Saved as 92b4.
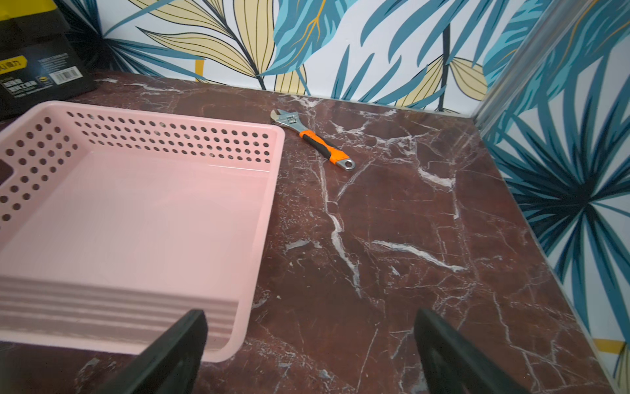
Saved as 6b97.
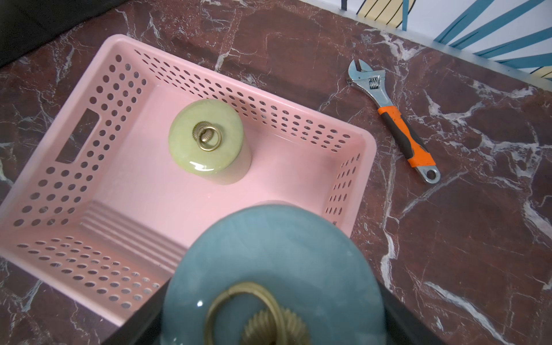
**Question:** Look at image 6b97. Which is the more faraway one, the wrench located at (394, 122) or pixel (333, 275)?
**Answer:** the wrench located at (394, 122)

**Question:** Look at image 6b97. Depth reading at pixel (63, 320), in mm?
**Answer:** 257 mm

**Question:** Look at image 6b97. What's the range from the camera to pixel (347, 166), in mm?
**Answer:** 238 mm

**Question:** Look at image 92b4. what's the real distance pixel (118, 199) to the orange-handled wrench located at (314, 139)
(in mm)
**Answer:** 314 mm

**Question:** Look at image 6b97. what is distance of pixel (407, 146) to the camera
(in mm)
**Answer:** 273 mm

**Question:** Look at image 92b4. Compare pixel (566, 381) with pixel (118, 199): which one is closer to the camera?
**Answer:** pixel (566, 381)

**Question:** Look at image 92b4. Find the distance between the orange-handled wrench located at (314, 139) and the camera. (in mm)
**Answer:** 408 mm

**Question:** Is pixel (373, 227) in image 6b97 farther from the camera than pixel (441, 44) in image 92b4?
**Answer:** nope

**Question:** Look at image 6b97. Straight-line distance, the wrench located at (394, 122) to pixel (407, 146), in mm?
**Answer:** 37 mm

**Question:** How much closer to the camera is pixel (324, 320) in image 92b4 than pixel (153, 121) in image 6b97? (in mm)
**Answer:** 49 mm

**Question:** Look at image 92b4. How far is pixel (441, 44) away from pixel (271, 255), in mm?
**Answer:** 503 mm

